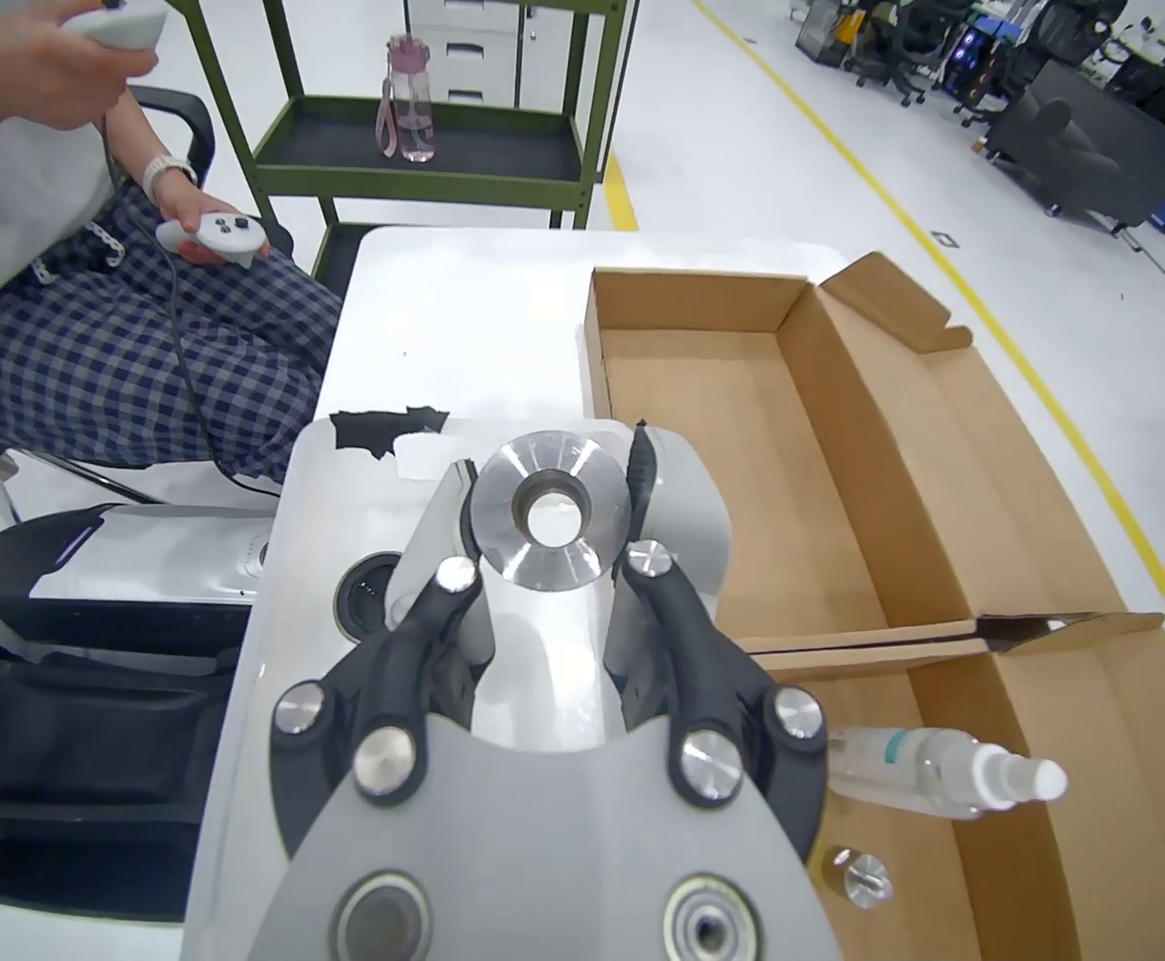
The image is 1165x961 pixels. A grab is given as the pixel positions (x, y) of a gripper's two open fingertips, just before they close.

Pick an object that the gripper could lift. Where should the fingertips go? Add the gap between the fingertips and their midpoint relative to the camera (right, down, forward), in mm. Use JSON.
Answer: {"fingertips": [[790, 888], [885, 843]], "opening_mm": 65, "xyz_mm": [151, 219, 217]}

